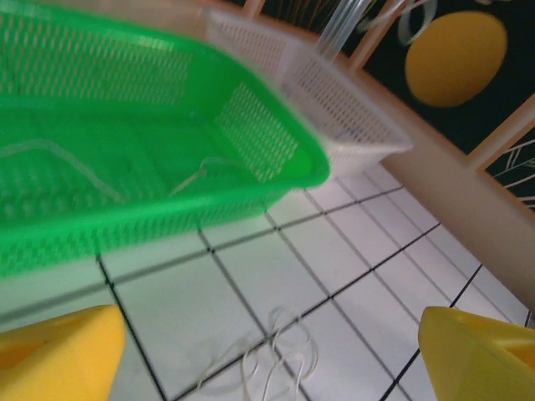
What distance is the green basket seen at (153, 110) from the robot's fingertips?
40.4 cm

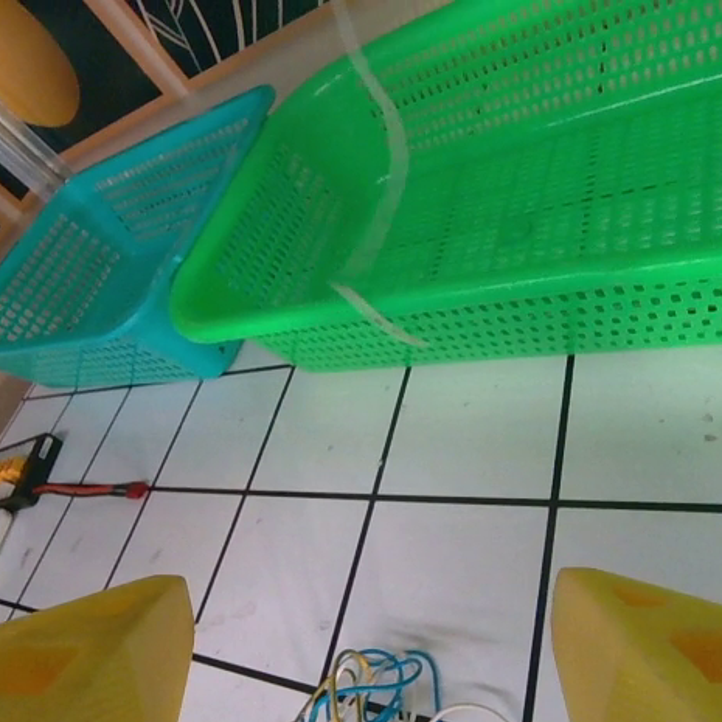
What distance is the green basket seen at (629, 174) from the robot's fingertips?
35.0 cm

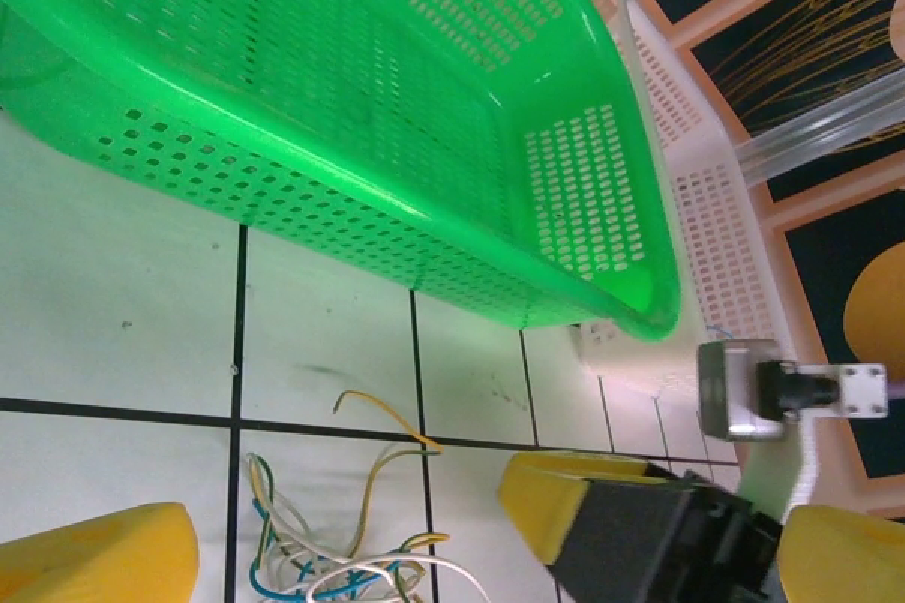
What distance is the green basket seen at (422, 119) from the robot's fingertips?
32.9 cm

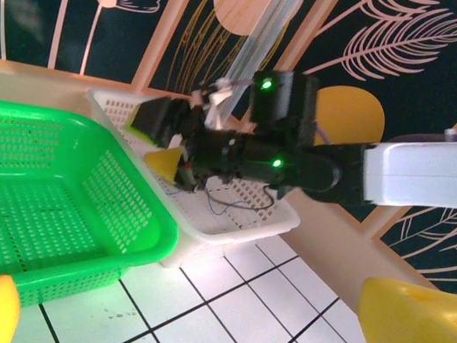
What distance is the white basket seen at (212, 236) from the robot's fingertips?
31.0 cm

